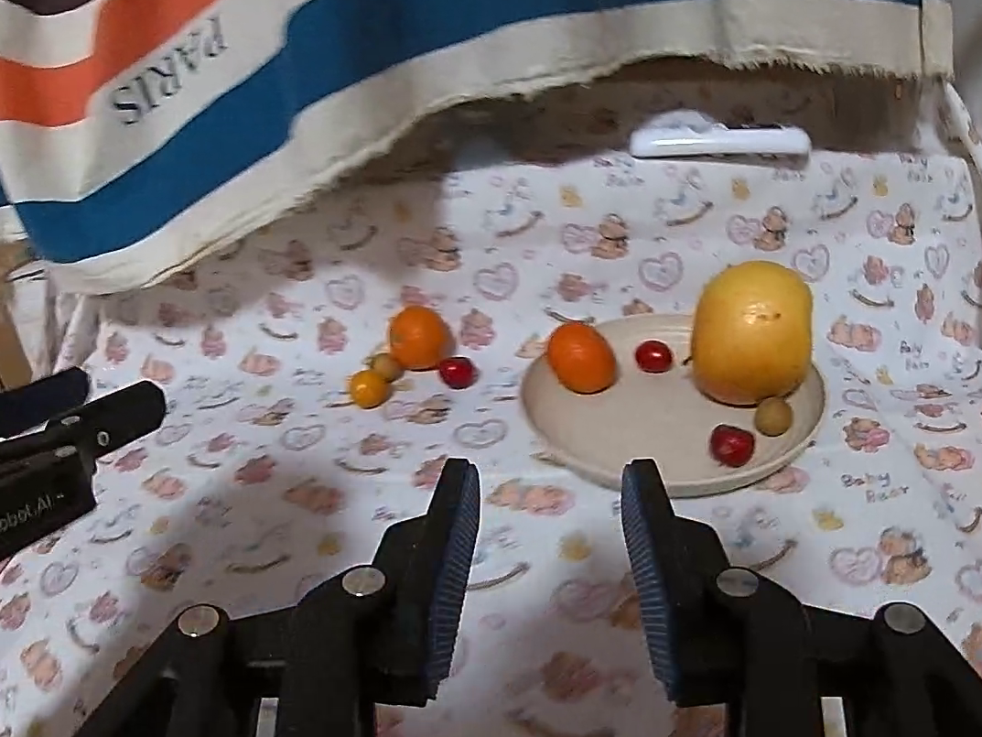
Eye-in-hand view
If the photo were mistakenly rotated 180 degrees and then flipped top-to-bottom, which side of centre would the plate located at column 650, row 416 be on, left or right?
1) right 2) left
2
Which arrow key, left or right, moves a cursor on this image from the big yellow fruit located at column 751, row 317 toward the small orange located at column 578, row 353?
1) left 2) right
1
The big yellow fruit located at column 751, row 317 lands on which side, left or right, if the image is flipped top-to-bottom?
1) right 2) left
1
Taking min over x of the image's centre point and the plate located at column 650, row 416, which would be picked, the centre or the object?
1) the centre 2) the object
1
